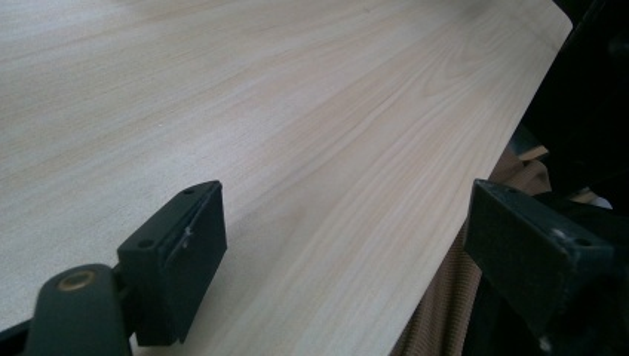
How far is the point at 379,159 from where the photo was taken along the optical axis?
18.8 centimetres

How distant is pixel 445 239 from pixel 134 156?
6.44 inches

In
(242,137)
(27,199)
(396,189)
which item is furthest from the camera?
(396,189)

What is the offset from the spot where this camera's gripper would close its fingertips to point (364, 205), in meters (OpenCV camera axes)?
(0.016, 0.007, 0.056)

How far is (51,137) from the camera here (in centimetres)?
12.0

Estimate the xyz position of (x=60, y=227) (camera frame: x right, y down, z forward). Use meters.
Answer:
(-0.088, 0.017, 0.110)

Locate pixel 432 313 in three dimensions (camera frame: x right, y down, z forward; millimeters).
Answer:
(80, 92, 218)

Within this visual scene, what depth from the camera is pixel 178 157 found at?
0.138 metres

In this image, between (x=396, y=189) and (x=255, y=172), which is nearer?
(x=255, y=172)

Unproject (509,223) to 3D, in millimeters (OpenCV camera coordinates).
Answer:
(47, 11, 77)

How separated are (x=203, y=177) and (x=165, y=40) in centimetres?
7.6

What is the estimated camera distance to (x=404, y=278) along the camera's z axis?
0.161m

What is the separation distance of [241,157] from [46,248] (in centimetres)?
7.8

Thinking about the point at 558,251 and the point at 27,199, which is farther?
the point at 27,199

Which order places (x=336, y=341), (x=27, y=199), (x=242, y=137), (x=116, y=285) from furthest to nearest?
(x=242, y=137) > (x=336, y=341) > (x=27, y=199) > (x=116, y=285)

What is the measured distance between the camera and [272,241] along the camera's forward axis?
140 millimetres

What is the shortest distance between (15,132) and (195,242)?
0.094 meters

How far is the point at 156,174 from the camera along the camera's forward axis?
13.1cm

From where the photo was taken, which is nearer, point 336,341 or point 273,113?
point 336,341

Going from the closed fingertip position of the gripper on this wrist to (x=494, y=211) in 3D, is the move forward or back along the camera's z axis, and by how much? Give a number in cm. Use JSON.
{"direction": "back", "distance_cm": 3.0}

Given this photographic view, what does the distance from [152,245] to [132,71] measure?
0.114 meters

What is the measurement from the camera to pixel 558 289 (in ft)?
0.208

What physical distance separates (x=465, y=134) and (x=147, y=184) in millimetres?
210

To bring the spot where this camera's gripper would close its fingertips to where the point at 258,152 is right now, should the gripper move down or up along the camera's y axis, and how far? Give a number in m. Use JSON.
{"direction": "up", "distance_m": 0.020}

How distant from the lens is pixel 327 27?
0.219m

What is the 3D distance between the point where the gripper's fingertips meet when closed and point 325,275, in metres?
0.048

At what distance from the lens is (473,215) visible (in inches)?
3.67
